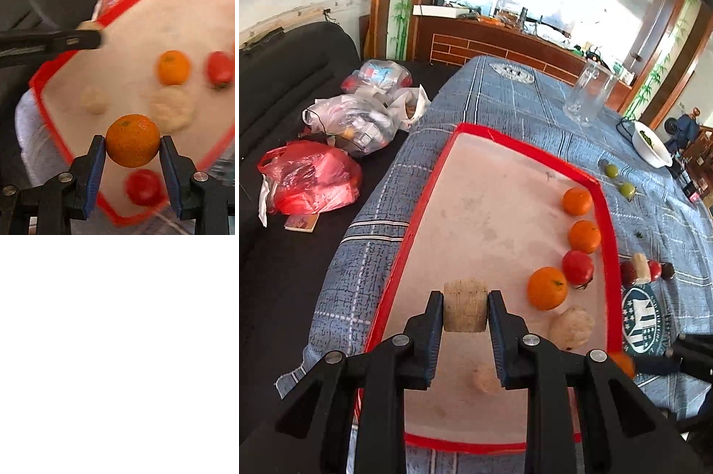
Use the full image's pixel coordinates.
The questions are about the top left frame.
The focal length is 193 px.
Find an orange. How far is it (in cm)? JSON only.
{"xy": [132, 140], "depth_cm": 11.2}
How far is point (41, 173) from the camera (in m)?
0.187
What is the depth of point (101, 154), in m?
0.101
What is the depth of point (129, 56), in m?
0.227
